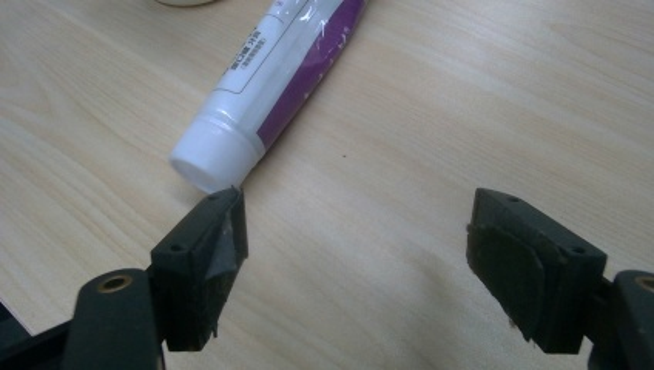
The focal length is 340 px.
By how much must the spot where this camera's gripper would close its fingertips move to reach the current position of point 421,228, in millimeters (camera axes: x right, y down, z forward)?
(29, 11, 19)

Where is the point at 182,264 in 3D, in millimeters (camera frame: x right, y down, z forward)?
(-26, 14, 61)

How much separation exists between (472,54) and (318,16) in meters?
0.082

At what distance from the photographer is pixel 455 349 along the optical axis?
0.112m

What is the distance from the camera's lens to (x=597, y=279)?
0.064 meters

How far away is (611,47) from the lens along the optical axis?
17.3 centimetres

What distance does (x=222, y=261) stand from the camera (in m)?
0.074

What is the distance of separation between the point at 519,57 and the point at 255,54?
134 mm

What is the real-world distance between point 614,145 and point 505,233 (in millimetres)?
111

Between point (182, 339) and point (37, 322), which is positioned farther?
point (37, 322)

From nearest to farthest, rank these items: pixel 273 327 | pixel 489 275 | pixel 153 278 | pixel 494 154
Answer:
pixel 153 278 < pixel 489 275 < pixel 273 327 < pixel 494 154

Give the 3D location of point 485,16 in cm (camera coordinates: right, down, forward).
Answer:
(8.9, -9.4, 18.6)

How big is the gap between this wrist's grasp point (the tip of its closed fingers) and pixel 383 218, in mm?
27

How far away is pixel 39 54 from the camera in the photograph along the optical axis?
0.183 m

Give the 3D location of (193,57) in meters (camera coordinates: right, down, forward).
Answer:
(-0.070, -0.067, 0.177)

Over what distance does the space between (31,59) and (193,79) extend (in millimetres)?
94

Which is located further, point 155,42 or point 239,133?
point 155,42

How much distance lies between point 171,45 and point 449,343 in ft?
0.636

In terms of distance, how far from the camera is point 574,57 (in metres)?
0.171

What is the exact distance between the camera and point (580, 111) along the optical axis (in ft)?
0.509

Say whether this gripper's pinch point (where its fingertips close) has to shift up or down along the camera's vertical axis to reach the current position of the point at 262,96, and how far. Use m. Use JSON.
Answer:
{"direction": "up", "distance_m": 0.040}

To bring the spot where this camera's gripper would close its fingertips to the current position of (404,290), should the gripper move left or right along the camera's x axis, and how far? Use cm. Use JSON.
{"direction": "right", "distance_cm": 2.0}

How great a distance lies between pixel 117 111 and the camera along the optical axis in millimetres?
163

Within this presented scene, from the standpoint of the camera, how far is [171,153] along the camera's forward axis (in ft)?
0.390

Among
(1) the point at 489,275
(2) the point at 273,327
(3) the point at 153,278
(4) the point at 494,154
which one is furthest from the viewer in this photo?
(4) the point at 494,154

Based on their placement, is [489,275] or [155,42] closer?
[489,275]

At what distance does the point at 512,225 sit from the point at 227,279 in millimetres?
67
